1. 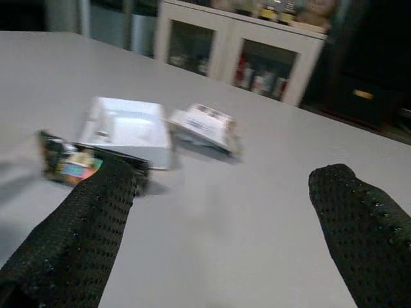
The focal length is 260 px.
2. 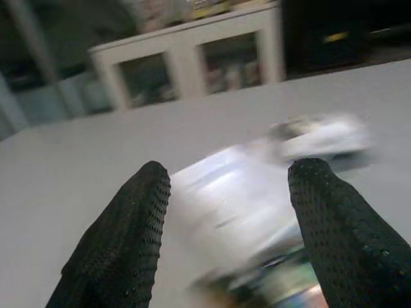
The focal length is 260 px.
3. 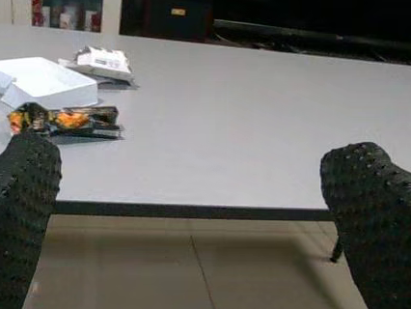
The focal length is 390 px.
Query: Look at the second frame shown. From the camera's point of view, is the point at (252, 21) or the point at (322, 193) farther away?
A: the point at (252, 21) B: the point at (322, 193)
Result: A
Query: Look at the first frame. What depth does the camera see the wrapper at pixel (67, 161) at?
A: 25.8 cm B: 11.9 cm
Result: A
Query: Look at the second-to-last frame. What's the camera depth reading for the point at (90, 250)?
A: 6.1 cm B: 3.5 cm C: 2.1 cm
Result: A
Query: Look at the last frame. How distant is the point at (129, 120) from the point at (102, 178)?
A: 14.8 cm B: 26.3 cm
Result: A
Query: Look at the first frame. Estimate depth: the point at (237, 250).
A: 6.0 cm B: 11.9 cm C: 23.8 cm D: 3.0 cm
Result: C
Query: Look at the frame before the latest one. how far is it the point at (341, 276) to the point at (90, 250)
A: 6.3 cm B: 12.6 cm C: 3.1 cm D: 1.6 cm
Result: A
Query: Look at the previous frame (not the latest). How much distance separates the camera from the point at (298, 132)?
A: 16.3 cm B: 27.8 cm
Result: B
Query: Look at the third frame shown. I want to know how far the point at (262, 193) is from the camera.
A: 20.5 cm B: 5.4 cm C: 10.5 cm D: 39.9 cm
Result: D
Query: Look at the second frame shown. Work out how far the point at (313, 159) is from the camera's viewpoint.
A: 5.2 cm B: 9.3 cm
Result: B
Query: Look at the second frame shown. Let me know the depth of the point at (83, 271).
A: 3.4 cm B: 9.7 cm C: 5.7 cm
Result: C
